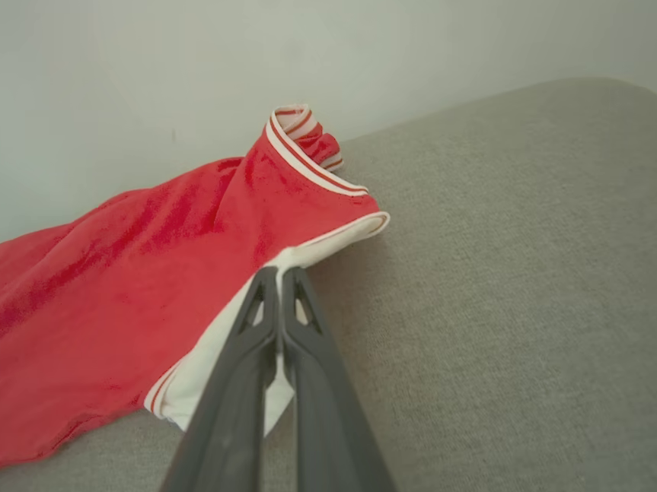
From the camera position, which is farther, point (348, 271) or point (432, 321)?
point (348, 271)

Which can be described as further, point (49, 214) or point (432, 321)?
point (49, 214)

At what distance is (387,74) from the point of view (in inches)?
19.92

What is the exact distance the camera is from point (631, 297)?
0.206 m

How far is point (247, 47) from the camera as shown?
17.99 inches

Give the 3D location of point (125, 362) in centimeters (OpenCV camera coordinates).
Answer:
(-13.1, 7.5, 22.3)

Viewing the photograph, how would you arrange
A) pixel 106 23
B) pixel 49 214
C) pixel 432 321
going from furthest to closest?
pixel 49 214, pixel 106 23, pixel 432 321

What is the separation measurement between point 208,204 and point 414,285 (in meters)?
0.177

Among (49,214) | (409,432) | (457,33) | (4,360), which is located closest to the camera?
(409,432)

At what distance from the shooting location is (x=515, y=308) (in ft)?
0.697

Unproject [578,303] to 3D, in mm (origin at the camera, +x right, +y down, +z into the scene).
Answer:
(135, 32, 209)

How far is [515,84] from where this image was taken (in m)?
0.542

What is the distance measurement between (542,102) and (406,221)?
223 mm

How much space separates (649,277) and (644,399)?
0.074 meters

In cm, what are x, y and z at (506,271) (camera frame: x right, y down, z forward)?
(10.6, 1.5, 23.1)

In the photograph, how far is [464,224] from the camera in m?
0.266

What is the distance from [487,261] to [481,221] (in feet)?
0.125

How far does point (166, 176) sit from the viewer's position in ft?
1.789

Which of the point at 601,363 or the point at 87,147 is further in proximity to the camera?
the point at 87,147

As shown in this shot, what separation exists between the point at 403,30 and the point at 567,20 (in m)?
0.212

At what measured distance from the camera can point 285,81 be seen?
490 mm

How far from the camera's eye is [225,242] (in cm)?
27.9

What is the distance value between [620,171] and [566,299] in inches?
5.31
